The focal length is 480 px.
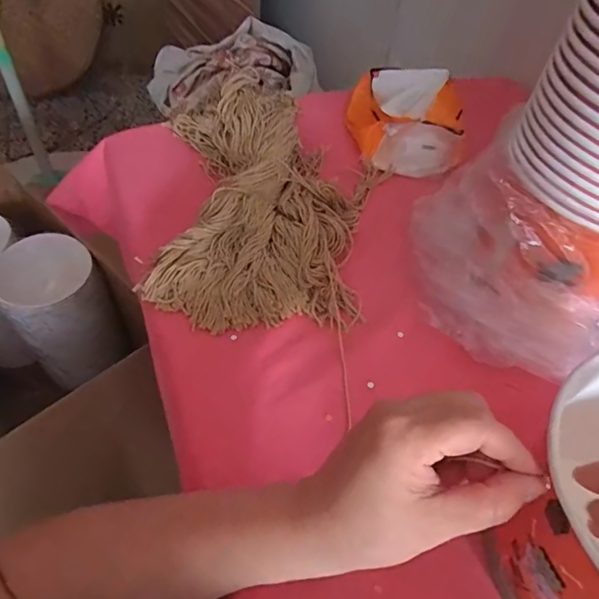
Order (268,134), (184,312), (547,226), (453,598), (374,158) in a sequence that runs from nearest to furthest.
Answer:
1. (453,598)
2. (547,226)
3. (184,312)
4. (268,134)
5. (374,158)

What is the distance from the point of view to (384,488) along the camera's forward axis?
0.218 m

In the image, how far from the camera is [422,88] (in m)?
0.540

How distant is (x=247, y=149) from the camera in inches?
19.41

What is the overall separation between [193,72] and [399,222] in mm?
774

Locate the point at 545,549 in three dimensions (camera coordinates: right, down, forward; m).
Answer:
(0.120, 0.123, 0.233)

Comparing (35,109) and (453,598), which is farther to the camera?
(35,109)

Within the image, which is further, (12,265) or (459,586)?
(12,265)

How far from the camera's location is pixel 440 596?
0.968 ft

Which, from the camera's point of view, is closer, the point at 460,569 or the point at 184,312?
the point at 460,569

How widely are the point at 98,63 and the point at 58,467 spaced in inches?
75.43

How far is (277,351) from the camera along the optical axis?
15.65 inches

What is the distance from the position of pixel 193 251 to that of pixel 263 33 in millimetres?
856

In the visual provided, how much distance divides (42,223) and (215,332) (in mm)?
798

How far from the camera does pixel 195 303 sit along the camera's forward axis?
0.410 m

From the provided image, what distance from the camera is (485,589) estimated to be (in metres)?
0.299

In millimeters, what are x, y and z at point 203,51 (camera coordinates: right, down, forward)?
(-237, -610, 1171)

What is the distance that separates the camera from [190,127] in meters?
0.546

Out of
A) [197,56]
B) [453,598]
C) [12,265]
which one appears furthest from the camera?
[197,56]

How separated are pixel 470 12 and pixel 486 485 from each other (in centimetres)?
99.8

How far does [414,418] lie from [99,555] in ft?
0.619

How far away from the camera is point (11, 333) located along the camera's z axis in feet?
3.072

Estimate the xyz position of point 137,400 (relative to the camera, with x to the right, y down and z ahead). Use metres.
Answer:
(-0.253, 0.158, 0.746)
